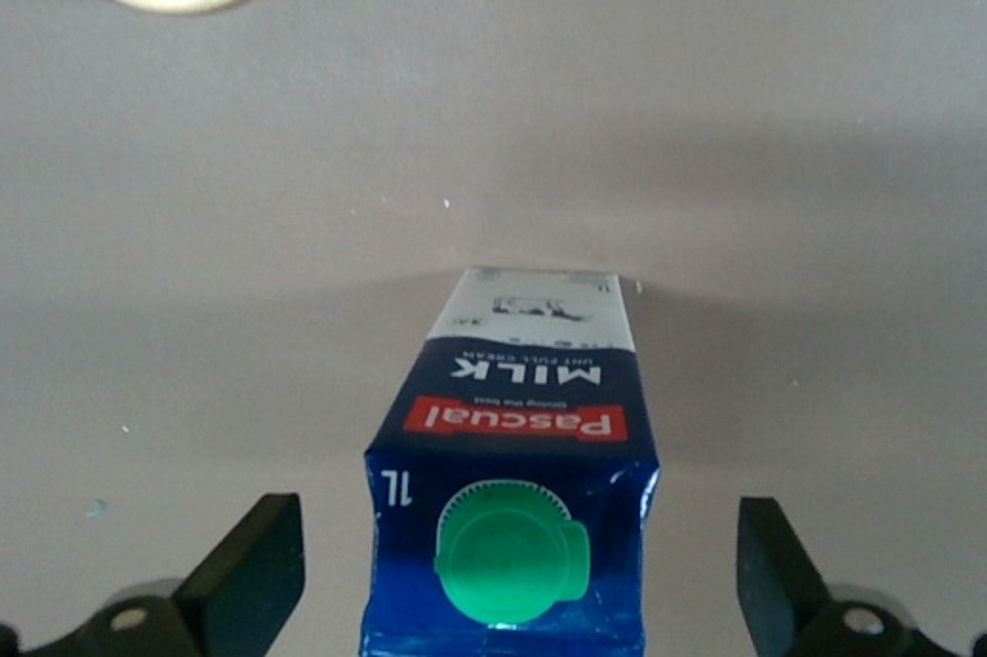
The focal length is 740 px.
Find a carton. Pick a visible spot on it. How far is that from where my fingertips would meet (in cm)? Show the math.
Where the fingertips would meet: pixel (519, 540), depth ~ 16.4 cm
Carton: pixel (511, 461), depth ~ 17.9 cm
Ahead = object depth - fingertip depth = 17.9 - 16.4 = 1.5 cm
Right of the fingertips ~ -0.3 cm
Down from the fingertips ~ -1.4 cm
Total distance = sqrt(ahead**2 + right**2 + down**2) = sqrt(1.5**2 + (-0.3)**2 + (-1.4)**2) = 2.1 cm
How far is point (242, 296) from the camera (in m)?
0.367
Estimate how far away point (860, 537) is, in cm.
39.9
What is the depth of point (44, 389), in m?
0.378
